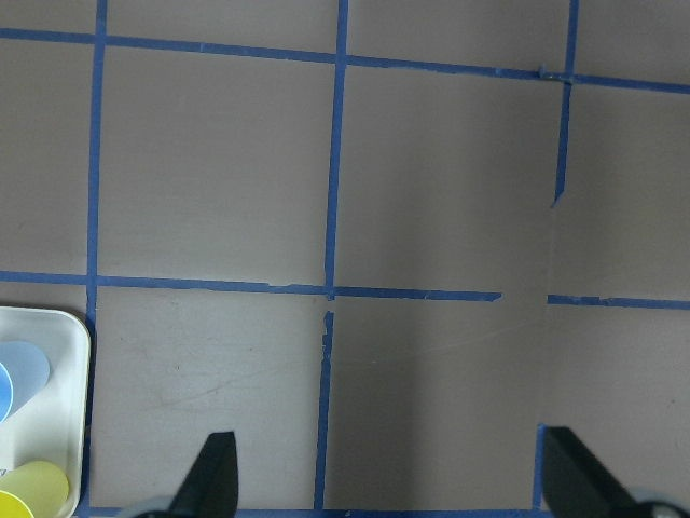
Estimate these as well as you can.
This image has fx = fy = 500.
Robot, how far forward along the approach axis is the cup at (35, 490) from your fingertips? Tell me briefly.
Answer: About 27.1 cm, forward only.
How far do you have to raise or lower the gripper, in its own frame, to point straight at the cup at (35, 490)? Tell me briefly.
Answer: Looks like 18.3 cm down.
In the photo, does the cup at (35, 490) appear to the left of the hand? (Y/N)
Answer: Y
